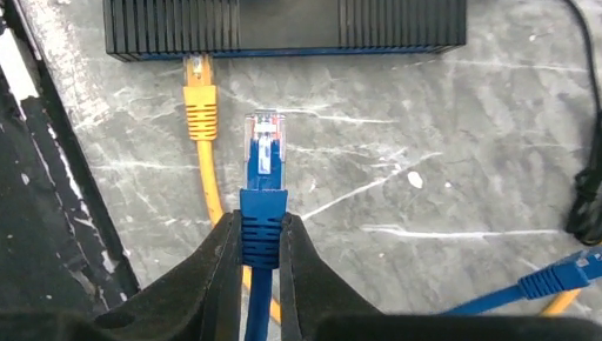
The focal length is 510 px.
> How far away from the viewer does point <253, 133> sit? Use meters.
0.140m
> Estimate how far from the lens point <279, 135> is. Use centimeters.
14.1cm
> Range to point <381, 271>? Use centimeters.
23.9cm
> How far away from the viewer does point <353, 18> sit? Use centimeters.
19.5cm
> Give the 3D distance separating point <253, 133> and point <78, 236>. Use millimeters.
124mm
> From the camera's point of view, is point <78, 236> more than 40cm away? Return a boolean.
False
